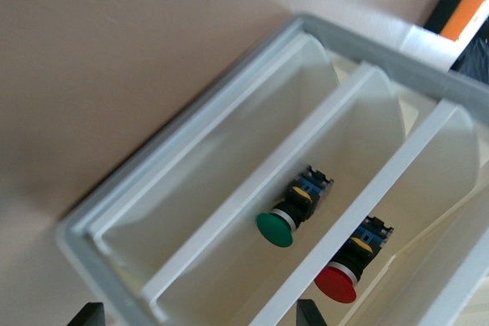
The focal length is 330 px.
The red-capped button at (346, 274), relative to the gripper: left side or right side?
Right.

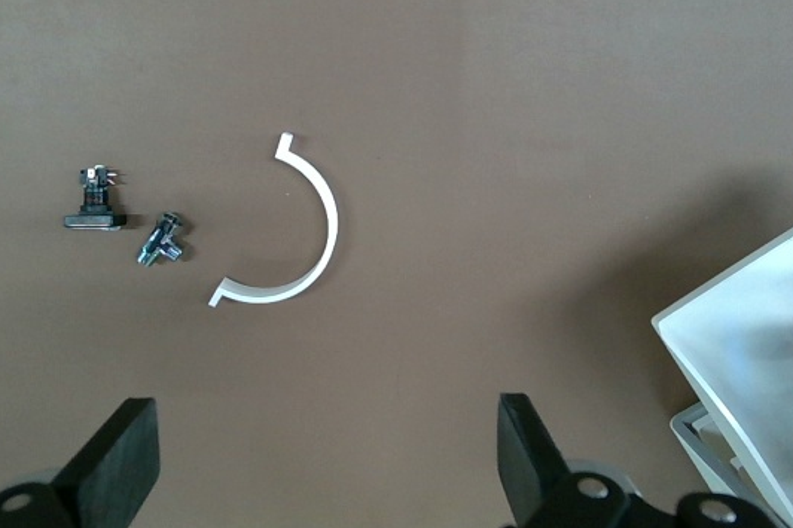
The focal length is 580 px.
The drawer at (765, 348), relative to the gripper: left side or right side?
Right.

